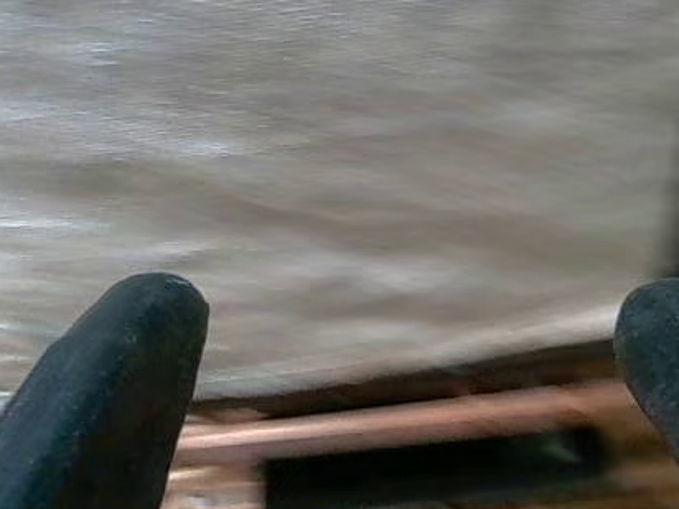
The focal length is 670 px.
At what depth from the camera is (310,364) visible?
276 millimetres

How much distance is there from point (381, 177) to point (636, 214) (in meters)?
0.095

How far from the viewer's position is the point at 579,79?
0.211 metres

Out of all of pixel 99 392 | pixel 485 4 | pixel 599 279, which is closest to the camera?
pixel 99 392

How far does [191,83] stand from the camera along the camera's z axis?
0.710 feet

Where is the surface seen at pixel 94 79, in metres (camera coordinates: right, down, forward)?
(-0.080, -0.057, 0.218)

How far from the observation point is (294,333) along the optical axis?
0.879ft

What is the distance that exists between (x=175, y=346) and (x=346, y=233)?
0.157m

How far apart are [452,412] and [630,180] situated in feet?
0.405

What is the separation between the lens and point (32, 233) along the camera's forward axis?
0.253 metres

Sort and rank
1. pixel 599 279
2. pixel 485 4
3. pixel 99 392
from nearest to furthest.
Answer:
pixel 99 392 < pixel 485 4 < pixel 599 279

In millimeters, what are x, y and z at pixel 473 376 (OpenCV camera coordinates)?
(57, 52, 281)

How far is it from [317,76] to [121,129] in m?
0.070

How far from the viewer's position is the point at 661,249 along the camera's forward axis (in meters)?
0.245

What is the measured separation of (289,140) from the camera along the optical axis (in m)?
0.225

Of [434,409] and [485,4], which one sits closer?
[485,4]

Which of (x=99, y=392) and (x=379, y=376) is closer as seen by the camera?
(x=99, y=392)

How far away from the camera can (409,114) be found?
0.218 m

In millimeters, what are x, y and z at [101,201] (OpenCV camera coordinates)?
(-86, -19, 242)

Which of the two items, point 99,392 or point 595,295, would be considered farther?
point 595,295

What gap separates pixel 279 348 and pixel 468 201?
0.321ft

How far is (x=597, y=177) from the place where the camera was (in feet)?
0.752

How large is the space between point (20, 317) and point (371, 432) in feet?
0.507
